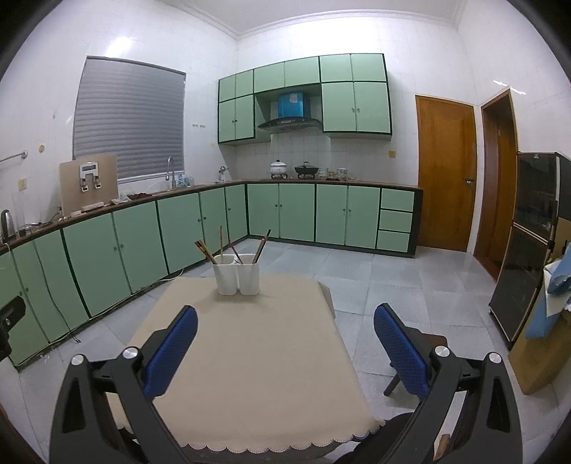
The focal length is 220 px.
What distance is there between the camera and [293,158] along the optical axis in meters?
2.94

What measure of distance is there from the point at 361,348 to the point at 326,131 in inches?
87.02

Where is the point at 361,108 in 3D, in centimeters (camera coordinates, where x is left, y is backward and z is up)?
(-84.5, -199.8, 149.4)

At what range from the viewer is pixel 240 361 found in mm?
442

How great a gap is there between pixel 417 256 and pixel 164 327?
100.78 inches

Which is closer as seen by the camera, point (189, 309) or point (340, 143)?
point (189, 309)

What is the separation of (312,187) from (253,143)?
4.508 feet

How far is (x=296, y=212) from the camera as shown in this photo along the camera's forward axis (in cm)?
261.7

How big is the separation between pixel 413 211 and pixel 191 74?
3.25 m

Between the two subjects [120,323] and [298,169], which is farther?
[298,169]

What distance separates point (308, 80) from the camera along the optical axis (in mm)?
2111

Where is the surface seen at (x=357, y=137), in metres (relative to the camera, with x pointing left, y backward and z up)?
(-0.887, -2.384, 1.303)

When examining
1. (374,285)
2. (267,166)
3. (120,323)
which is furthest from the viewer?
(267,166)

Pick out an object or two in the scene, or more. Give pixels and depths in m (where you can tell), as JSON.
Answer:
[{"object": "brown stool", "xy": [438, 341], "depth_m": 0.745}, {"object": "dark cabinet", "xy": [528, 250]}, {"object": "cups", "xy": [225, 280], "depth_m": 0.687}, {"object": "cloth", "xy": [250, 364], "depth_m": 0.434}]

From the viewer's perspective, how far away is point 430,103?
1.94 m

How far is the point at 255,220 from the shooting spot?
2.89 meters

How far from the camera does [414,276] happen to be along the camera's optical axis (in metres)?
1.81

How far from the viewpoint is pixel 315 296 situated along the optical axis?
710mm
